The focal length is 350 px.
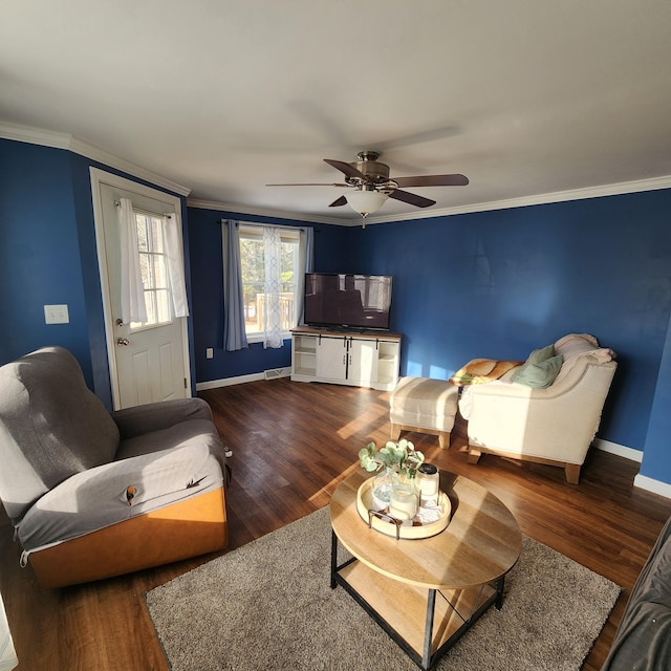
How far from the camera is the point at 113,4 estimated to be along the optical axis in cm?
107

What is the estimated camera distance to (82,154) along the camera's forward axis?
7.36ft

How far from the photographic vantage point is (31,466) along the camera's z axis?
143 cm

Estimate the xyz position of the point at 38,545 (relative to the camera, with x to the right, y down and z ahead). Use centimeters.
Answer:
(-125, 88, 146)

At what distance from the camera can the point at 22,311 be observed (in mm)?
2113

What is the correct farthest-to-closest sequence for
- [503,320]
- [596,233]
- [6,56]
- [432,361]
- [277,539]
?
[432,361]
[503,320]
[596,233]
[277,539]
[6,56]

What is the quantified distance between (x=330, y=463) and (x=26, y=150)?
112 inches

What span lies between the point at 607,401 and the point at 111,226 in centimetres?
429

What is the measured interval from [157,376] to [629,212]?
430 cm

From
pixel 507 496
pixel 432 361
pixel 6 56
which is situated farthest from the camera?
pixel 432 361

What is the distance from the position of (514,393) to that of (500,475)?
0.65 m

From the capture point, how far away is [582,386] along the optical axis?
7.93 ft

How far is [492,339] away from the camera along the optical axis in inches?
153

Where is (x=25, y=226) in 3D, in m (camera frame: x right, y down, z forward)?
(-1.85, -0.65, 2.08)

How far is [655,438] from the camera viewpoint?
8.10 ft

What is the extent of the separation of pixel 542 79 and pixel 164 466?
7.60 ft

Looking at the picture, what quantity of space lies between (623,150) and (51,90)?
10.2ft

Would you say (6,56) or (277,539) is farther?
(277,539)

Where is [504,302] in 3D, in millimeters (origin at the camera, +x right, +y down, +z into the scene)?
(1824, -356, 3750)

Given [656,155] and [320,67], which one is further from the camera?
[656,155]

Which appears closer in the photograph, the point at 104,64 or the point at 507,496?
the point at 104,64

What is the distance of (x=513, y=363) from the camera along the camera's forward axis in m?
3.43

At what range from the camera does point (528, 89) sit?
1476 mm
